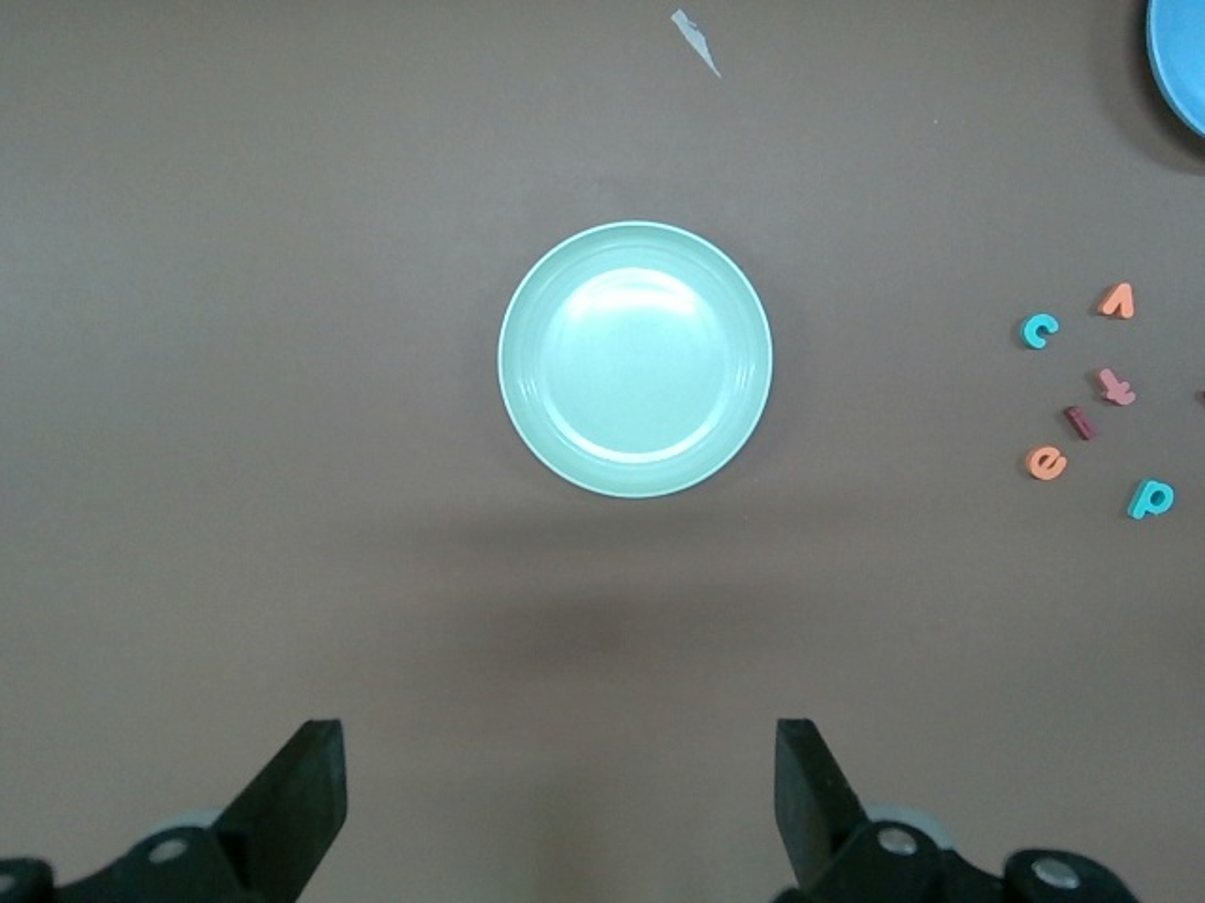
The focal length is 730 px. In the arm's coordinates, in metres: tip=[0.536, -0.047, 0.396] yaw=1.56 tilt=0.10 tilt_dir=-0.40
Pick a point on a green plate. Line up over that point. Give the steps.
Green plate: pixel (635, 360)
Where the gripper would land: (613, 450)
Error right in the picture ~ 0.017 m
Error up in the picture ~ 0.067 m
Picture right, in the arm's axes = (cos(yaw), sin(yaw)) = (cos(1.56), sin(1.56)) = (0.011, 1.000)
Picture up, in the arm's axes = (-sin(yaw), cos(yaw)) = (-1.000, 0.011)
Move = error right * picture right + error up * picture up = 0.017 * (0.011, 1.000) + 0.067 * (-1.000, 0.011) = (-0.067, 0.018) m
New position = tip + move = (0.536, -0.047) + (-0.067, 0.018) = (0.469, -0.029) m
Length of the move = sqrt((-0.067)**2 + 0.018**2) = 0.069 m
Already lined up (within 0.02 m)? 0.069 >= 0.02, so no
